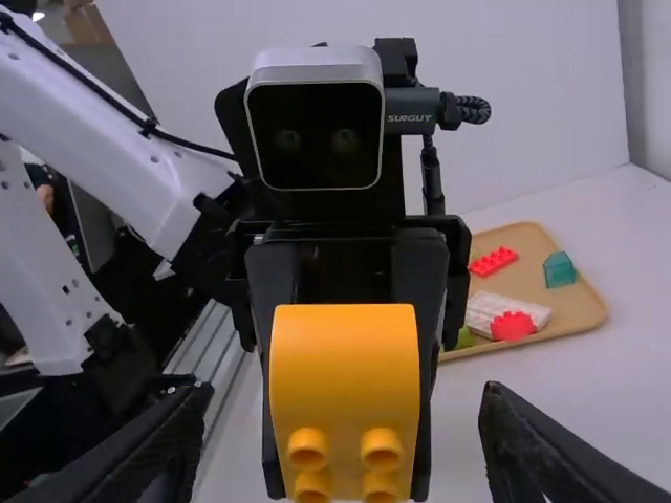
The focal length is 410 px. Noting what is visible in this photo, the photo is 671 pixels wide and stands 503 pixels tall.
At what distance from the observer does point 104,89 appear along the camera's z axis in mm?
264

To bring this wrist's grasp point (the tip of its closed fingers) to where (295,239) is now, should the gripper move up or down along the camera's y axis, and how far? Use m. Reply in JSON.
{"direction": "up", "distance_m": 0.041}

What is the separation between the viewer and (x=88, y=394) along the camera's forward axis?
364mm

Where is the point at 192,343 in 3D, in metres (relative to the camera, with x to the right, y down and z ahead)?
(-0.239, 0.144, 0.678)

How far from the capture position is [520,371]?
423mm

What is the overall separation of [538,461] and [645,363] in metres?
0.41

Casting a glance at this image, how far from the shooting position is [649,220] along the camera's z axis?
0.56 m

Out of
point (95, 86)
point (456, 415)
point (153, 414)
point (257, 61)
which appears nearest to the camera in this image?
point (153, 414)

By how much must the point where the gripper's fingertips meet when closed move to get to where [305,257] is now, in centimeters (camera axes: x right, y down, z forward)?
(-1.2, -3.4, 5.9)

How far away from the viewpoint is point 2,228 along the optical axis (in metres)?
0.30

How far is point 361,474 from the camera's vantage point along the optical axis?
0.303 ft

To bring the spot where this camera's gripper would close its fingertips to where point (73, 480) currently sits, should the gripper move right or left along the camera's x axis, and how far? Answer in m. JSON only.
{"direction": "left", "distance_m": 0.037}

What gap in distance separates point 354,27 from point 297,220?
602 mm

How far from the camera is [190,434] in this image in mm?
88

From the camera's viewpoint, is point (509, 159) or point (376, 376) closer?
point (376, 376)

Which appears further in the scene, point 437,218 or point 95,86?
point 95,86

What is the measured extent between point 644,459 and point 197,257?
0.36 m

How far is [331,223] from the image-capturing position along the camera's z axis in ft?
0.55

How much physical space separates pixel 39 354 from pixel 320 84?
0.37 m

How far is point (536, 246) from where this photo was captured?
602mm

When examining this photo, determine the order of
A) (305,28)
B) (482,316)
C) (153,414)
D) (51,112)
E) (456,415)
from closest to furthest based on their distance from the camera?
(153,414), (51,112), (456,415), (482,316), (305,28)

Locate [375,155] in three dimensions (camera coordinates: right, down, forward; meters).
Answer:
(0.013, -0.034, 0.137)

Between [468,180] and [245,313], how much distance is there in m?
0.67

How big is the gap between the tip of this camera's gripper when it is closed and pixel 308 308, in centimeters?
2.4

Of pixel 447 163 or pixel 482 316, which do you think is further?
pixel 447 163

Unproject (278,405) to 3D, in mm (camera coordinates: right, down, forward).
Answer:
(-12, 31, 85)
